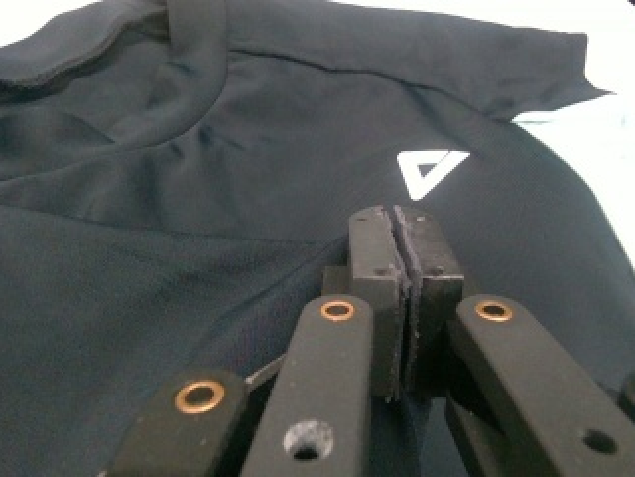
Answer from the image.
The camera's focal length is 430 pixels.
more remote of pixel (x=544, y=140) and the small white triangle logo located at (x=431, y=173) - pixel (x=544, y=140)
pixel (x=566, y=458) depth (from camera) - 44 millimetres
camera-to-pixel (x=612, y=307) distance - 129 millimetres
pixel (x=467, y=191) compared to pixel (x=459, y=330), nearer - pixel (x=459, y=330)
